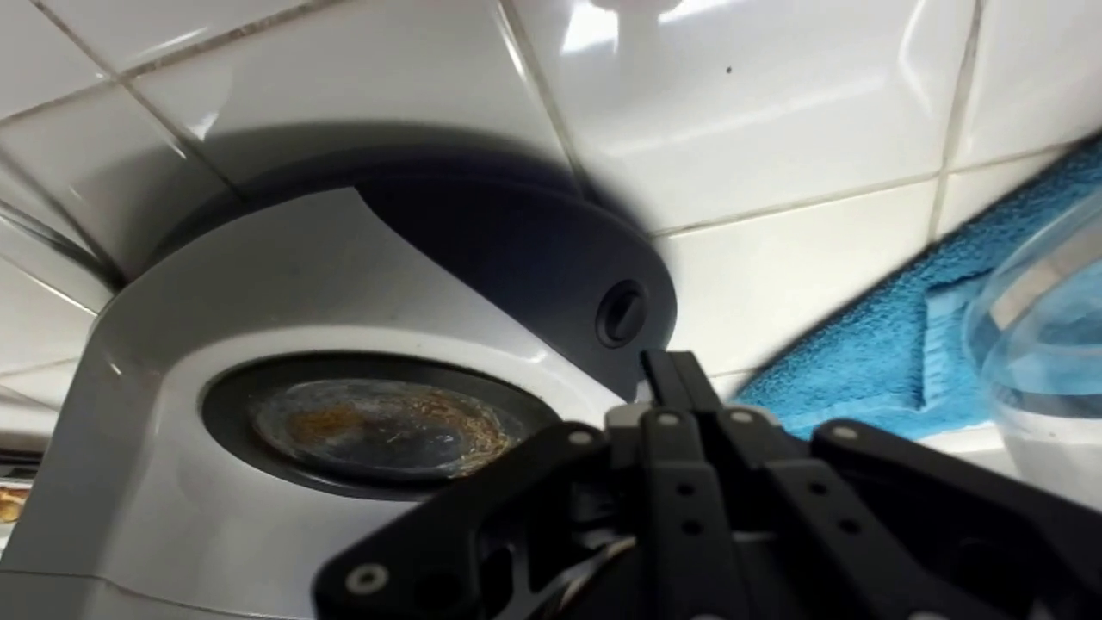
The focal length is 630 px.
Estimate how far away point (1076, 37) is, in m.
0.162
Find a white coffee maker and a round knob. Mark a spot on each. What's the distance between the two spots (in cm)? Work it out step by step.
White coffee maker: at (284, 267), depth ≈ 19.1 cm
Round knob: at (622, 313), depth ≈ 21.4 cm
Gap in the image plane ≈ 10.6 cm
Depth gap = 21.4 - 19.1 = 2.3 cm
Distance = √(gap in the image plane² + depth gap²) = √(10.6² + 2.3²) = 10.8 cm
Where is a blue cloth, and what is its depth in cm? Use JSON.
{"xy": [869, 362], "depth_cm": 27.5}
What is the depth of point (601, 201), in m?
0.215
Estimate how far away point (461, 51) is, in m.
0.168
